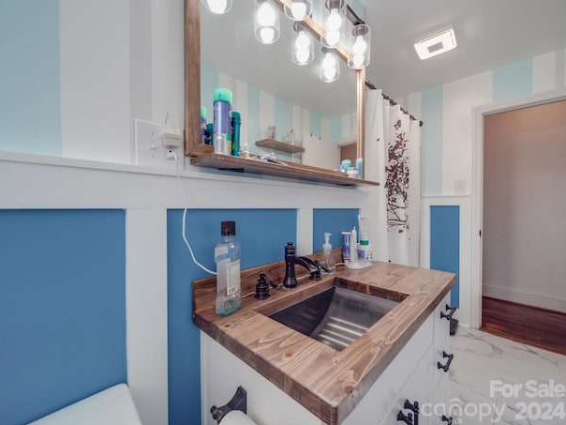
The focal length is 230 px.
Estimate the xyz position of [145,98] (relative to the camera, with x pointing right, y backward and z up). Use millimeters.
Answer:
(-361, -596, 299)

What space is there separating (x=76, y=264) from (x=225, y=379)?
0.44 metres

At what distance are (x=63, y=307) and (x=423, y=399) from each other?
39.8 inches

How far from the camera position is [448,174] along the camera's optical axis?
2.12 meters

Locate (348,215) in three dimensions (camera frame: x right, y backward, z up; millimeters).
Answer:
(378, -1300, -16)

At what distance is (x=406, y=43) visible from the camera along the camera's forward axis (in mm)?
1623

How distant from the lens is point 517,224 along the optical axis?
2.48m

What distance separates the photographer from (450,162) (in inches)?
83.0

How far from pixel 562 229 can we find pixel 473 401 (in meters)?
2.19

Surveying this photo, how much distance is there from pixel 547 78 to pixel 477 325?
2.09 m

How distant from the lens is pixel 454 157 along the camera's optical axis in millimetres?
2084

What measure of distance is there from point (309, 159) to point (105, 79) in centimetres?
78

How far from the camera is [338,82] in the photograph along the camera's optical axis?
1.27 meters

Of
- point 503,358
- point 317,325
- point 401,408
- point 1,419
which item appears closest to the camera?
point 1,419

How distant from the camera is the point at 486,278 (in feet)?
8.78

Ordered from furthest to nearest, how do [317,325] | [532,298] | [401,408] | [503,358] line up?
1. [532,298]
2. [503,358]
3. [317,325]
4. [401,408]

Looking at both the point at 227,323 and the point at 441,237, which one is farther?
the point at 441,237

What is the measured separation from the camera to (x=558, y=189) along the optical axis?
2.24 meters

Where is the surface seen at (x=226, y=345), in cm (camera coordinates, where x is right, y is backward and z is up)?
(-13, -53, -31)

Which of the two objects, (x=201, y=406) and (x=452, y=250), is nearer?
(x=201, y=406)

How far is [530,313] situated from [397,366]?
2.88 metres

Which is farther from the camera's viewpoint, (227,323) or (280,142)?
(280,142)

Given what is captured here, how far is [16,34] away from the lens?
453 mm
